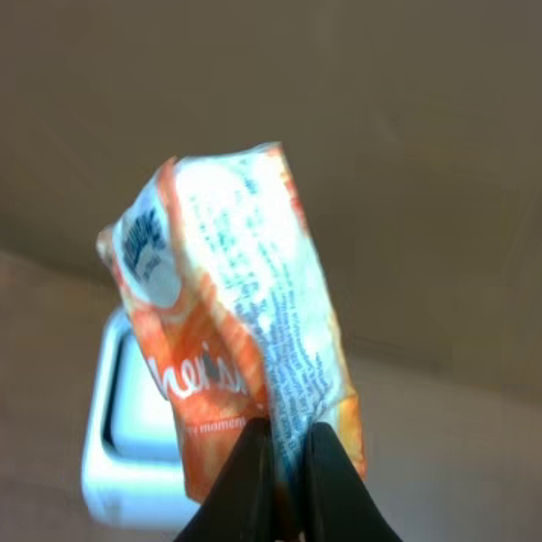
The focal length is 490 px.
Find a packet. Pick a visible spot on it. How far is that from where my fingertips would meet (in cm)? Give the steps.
Where the fingertips would meet: at (301, 447), depth: about 9.5 cm
Packet: at (207, 252), depth: about 8.4 cm
Forward = object depth - fingertip depth = 8.4 - 9.5 = -1.1 cm
Right of the fingertips: about -1.6 cm
Down from the fingertips: about -3.7 cm
Total distance = sqrt(forward^2 + right^2 + down^2) = sqrt((-1.1)^2 + (-1.6)^2 + (-3.7)^2) = 4.2 cm
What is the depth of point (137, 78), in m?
0.270
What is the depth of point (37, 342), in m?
0.394
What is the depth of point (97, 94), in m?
0.287
